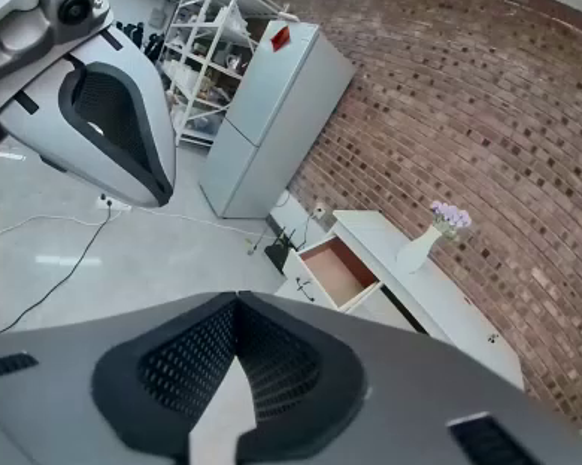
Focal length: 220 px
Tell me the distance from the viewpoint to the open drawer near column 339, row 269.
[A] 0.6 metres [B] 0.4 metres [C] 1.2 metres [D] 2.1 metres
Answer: C
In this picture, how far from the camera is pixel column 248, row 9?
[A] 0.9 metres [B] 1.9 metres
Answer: B
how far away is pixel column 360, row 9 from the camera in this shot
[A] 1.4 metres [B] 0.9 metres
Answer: A
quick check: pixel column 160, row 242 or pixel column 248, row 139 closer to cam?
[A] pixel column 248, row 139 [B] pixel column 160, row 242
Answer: B
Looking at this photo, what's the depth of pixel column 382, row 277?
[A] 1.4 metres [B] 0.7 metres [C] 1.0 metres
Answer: C
